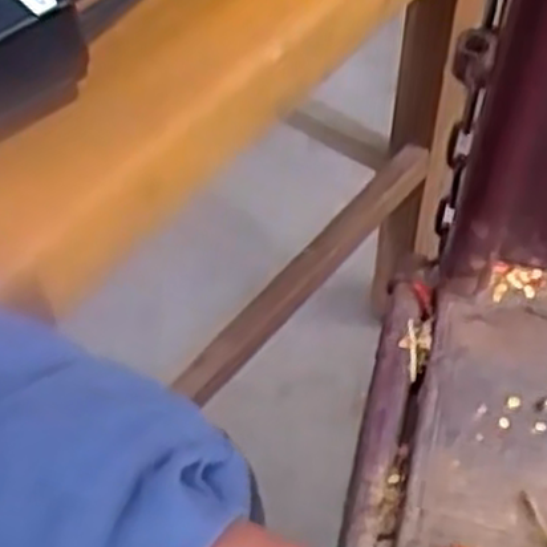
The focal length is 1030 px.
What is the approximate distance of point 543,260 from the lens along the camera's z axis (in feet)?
1.31

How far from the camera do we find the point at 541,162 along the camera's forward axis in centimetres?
36.4

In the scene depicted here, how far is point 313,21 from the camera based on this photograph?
0.49 metres

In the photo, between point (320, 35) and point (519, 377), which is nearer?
point (519, 377)

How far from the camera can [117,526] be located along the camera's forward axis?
0.25 meters

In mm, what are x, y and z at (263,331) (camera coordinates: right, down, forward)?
(-6, 36, 634)

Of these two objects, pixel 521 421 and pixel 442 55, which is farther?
pixel 442 55

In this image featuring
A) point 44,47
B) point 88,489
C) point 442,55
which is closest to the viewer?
point 88,489

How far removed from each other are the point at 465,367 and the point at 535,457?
43 mm

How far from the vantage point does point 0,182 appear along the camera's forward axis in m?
0.43

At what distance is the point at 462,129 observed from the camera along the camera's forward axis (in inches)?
14.23

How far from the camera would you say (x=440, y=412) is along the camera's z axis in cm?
37.2

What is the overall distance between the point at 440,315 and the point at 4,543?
0.20 meters

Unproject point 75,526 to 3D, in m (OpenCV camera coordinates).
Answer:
(-0.050, 0.063, 0.254)

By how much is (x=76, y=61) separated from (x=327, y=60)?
0.12m

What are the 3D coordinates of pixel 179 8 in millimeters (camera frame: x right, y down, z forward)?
(-44, -123, 495)

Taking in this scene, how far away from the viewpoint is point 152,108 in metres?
0.45

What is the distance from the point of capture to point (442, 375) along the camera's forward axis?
1.261 ft

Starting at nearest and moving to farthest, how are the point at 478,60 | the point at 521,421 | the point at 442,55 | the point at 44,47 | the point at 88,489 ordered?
the point at 88,489
the point at 478,60
the point at 521,421
the point at 44,47
the point at 442,55

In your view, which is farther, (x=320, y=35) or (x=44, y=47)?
(x=320, y=35)

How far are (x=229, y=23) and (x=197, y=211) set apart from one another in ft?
1.40

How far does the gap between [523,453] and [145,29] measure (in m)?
0.26

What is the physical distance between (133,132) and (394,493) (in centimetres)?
18.7
